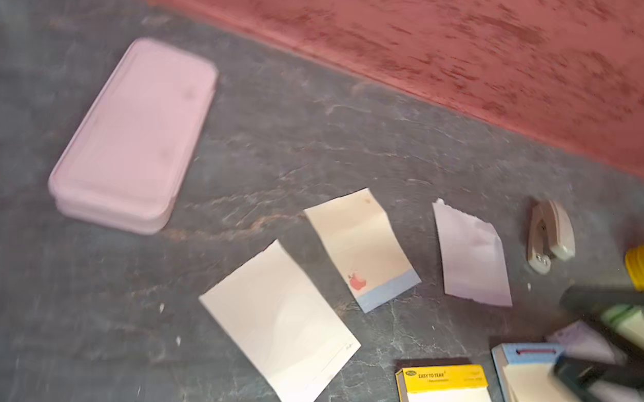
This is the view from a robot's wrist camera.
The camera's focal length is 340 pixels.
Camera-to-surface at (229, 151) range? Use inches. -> 15.1
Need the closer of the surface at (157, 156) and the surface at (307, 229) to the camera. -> surface at (157, 156)
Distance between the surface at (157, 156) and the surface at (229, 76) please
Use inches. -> 6.8
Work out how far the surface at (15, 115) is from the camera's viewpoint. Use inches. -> 12.5
